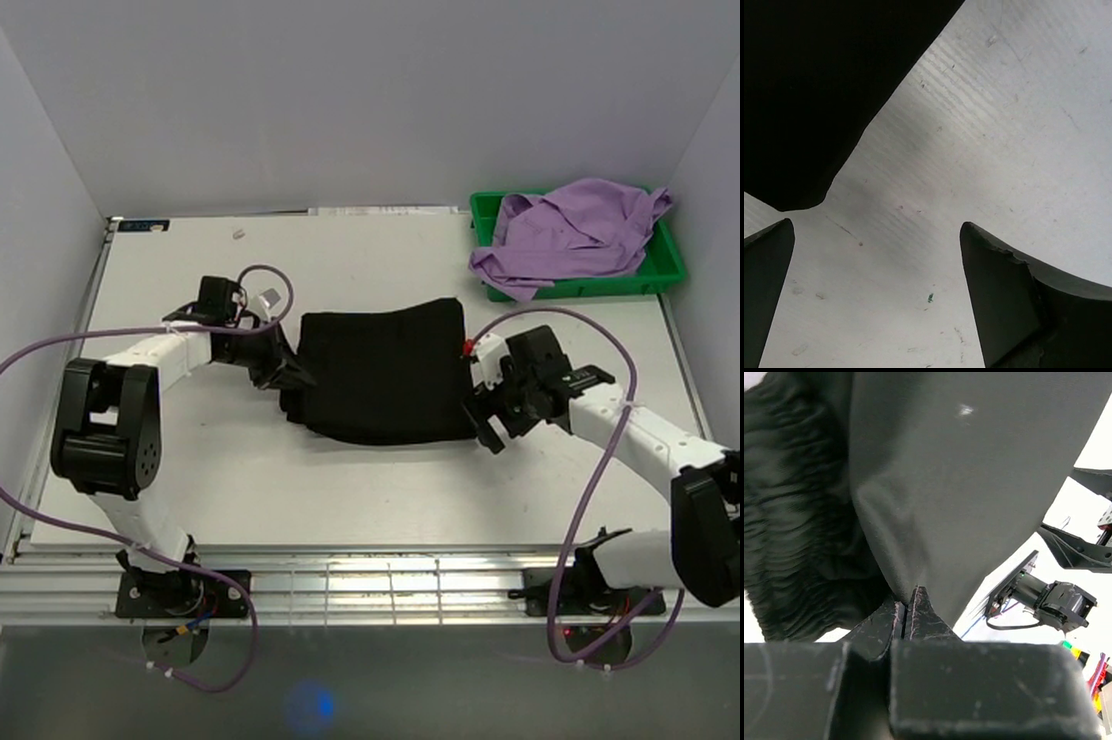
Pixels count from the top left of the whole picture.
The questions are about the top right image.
Query: Find the left/right offset of the trousers at (x=753, y=95) relative to the tips of the gripper. Report lengths in mm. Answer in JSON. Use signs: + is right.
Result: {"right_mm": -62}
Query: What's the forward offset of the trousers at (x=753, y=95) from the fingertips along the tool axis (mm)? Answer in JSON.
Result: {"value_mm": 55}
